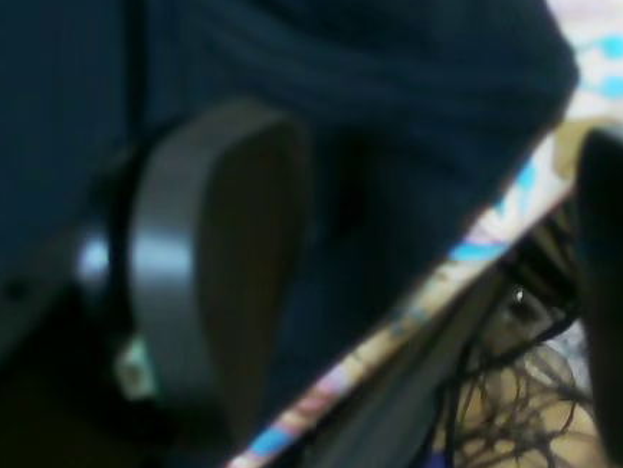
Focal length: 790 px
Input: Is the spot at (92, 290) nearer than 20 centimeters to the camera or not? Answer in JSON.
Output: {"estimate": true}
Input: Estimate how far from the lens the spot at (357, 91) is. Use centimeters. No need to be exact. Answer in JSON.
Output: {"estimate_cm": 18}
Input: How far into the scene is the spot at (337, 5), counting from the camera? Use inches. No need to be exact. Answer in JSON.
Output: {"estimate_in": 7}
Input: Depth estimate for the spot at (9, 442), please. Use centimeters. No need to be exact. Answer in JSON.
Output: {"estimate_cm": 8}
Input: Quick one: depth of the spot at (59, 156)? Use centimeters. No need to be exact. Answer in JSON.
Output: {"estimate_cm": 23}
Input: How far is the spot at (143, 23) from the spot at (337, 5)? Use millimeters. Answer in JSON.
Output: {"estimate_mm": 52}
